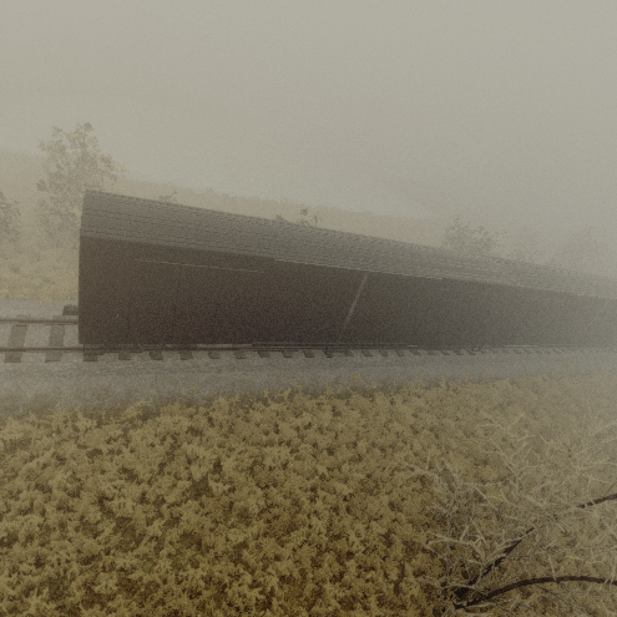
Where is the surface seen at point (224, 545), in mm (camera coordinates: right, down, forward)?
(-2132, 6100, 10163)

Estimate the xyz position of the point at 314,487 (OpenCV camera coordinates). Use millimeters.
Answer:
(220, 5804, 12704)

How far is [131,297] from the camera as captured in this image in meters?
12.3

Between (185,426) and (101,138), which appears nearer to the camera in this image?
(185,426)

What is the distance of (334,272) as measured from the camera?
14536 mm

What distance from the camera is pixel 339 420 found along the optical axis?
50.7ft

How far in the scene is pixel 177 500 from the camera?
11.0 metres

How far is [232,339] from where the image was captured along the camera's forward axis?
14656mm

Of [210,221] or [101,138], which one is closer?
[210,221]

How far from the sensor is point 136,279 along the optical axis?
39.6 feet

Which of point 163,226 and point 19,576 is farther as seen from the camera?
point 163,226

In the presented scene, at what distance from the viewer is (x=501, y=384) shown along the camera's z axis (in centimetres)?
2096

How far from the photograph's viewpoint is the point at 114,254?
11.4 meters

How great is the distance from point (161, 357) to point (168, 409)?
2.32 m

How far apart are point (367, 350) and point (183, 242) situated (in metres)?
10.4

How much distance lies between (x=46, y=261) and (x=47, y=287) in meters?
1.72

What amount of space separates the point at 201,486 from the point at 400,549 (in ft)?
20.1

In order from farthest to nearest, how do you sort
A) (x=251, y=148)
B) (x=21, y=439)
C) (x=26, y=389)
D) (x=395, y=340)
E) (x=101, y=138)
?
(x=251, y=148) > (x=101, y=138) > (x=395, y=340) > (x=26, y=389) > (x=21, y=439)

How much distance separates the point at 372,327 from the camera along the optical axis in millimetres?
16954

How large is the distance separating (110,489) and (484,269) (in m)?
17.4

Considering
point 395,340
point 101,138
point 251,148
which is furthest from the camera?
point 251,148
